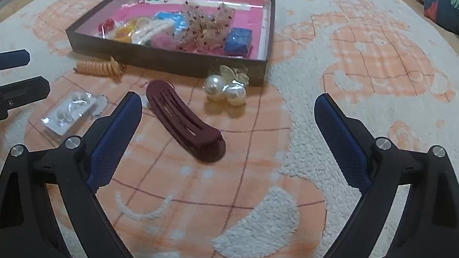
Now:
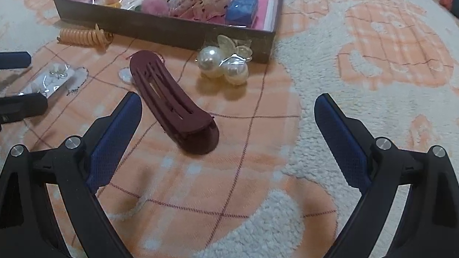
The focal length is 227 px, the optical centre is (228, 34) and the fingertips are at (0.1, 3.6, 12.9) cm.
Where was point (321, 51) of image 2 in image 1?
[308, 72]
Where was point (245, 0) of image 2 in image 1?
[241, 32]
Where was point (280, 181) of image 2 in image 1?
[277, 180]
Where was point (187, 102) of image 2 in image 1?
[197, 120]
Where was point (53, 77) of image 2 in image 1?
[77, 104]
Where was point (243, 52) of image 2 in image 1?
[241, 78]
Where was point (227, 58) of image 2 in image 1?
[228, 84]
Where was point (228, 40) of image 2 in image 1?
[228, 69]
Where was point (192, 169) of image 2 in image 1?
[206, 174]
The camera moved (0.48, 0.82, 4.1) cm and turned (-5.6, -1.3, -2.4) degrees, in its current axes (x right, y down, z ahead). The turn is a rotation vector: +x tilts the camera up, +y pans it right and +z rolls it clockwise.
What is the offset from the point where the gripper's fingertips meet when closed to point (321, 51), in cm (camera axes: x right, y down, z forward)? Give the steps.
Same point in image 1: (308, 72)
Lens distortion: small
Without the rotation = (308, 72) rotated by (5.6, 1.3, 2.4) degrees = (312, 53)
Disparity in x = 312 - 321 = -9 px, too small to triangulate
Estimated depth ≈ 22.9 cm
Right of the camera ≈ 10.0 cm
Down from the camera ≈ 1.8 cm
From the fingertips = (right, down, depth) - fingertips = (10.0, 1.8, 22.9) - (0.1, 3.6, 12.9) = (9.9, -1.8, 10.0) cm
If I closed now, would that point be between the fingertips? no
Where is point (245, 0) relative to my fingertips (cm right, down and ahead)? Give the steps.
Same point in image 1: (241, 32)
Lens distortion: too large to triangulate
Estimated depth ≈ 26.3 cm
Right of the camera = (x - centre x) × depth / focal length = (245 - 228) × 26.3 / 227 = 2.0 cm
Down from the camera = (y - centre y) × depth / focal length = (0 - 34) × 26.3 / 227 = -3.9 cm
From the fingertips = (right, down, depth) - fingertips = (2.0, -3.9, 26.3) - (0.1, 3.6, 12.9) = (1.9, -7.5, 13.4) cm
If I closed now, would that point be between the fingertips? no
